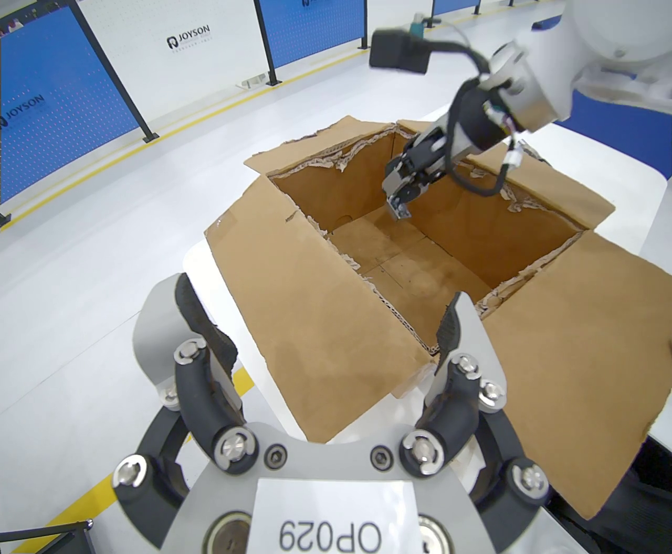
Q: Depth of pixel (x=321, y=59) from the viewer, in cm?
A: 291.1 centimeters
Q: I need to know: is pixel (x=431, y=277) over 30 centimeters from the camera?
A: yes
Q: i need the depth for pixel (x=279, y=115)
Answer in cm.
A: 216.8 centimeters
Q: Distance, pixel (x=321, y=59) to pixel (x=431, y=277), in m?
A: 3.673 meters
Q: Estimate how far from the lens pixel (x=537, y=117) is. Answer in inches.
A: 7.4 inches
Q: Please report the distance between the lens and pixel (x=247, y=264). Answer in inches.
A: 11.3 inches
